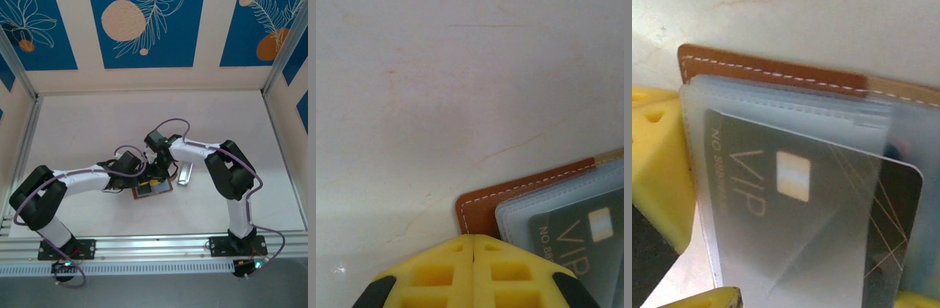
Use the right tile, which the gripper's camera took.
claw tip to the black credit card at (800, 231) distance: 2 cm
